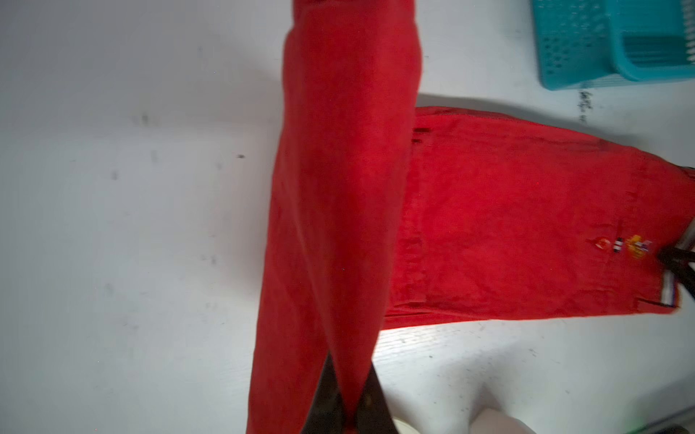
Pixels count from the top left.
The z-distance from the camera to the spot at pixel column 548, row 189 is 0.331 m.
Looking at the spot at pixel column 575, row 41 and the spot at pixel column 529, row 417, the one further back is the spot at pixel column 529, row 417.
The distance separating the spot at pixel column 575, row 41 and the spot at pixel column 65, row 118 is roughly 0.565 m.
The camera is separated from the spot at pixel column 404, row 390 by 0.304 m.
From the lens, the spot at pixel column 384, row 378 is about 0.299 m away.
Of the spot at pixel column 65, row 118 and the spot at pixel column 537, row 282, the one sitting further away is the spot at pixel column 537, row 282.
